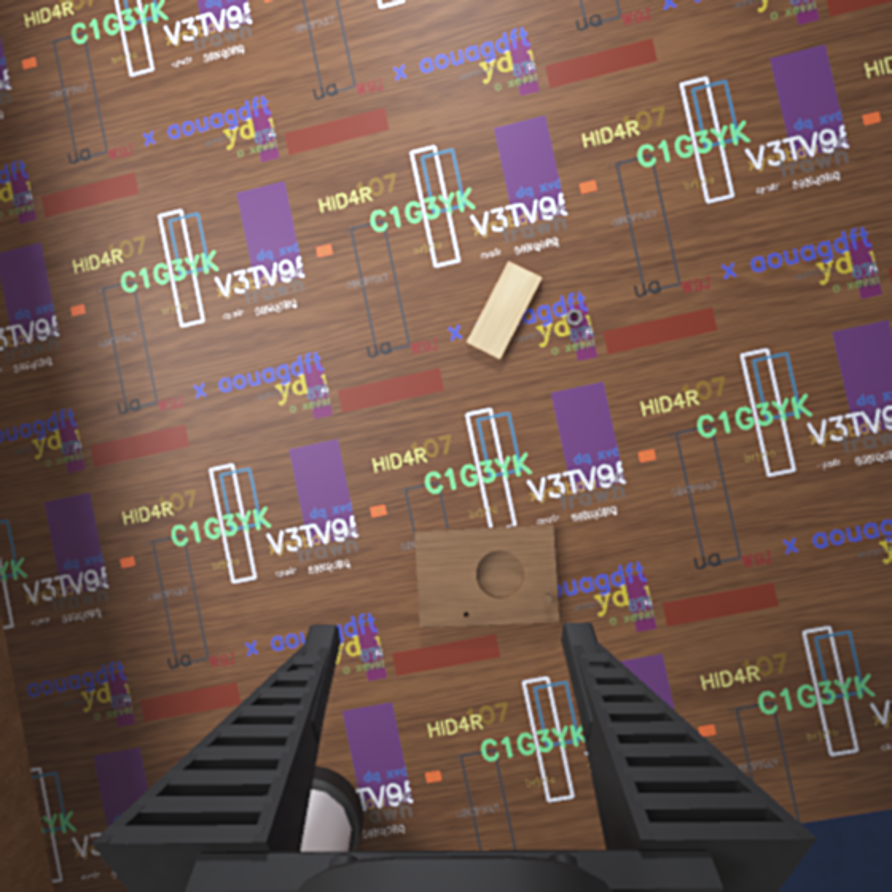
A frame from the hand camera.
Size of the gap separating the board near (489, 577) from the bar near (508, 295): 15.0 centimetres
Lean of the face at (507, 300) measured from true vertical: 90 degrees
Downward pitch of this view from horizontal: 86 degrees
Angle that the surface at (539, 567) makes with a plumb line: 90 degrees
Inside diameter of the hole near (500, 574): 4.3 centimetres
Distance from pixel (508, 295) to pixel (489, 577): 25.3 centimetres
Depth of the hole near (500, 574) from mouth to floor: 0.8 centimetres
